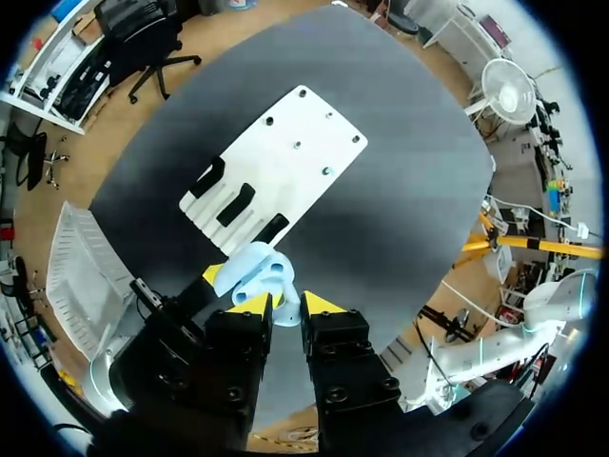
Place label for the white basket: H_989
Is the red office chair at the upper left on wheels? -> The chair is black, not red.
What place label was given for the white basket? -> The label for the white basket is H_989.
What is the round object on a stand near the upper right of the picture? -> It is a white electric fan.
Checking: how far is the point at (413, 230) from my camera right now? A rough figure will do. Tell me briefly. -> Roughly 330mm from the viewpoint.
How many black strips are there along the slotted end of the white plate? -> Three black strips.
